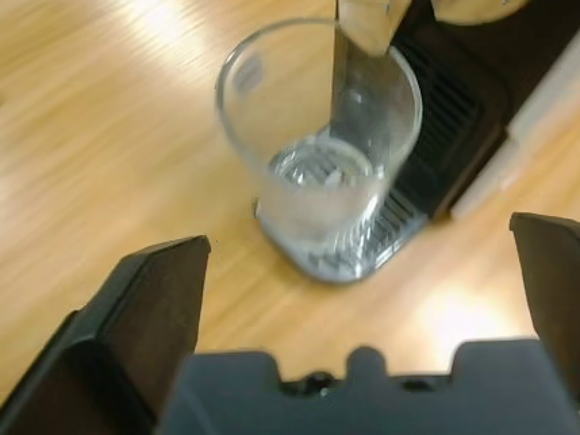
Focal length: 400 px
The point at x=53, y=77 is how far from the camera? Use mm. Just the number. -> 293
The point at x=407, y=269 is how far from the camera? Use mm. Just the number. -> 233
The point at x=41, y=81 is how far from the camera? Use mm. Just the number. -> 292
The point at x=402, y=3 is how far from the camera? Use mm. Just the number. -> 104
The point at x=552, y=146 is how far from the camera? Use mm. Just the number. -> 263
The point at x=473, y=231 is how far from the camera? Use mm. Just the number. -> 241
